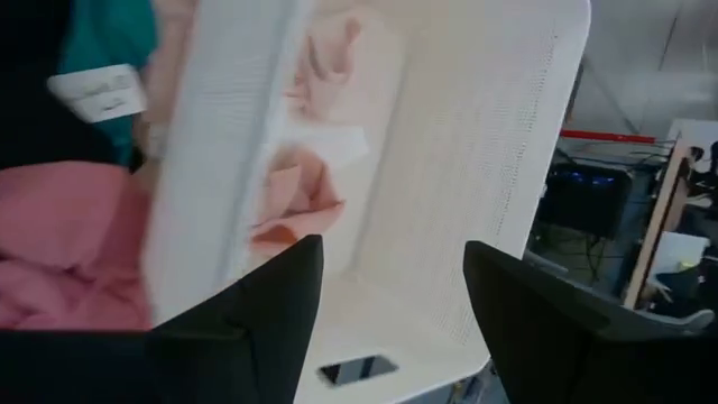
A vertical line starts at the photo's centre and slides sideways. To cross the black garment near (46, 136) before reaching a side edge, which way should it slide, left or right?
Left
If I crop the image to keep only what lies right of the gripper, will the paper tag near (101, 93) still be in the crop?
No
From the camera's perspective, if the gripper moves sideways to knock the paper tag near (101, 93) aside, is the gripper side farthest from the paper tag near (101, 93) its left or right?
Right
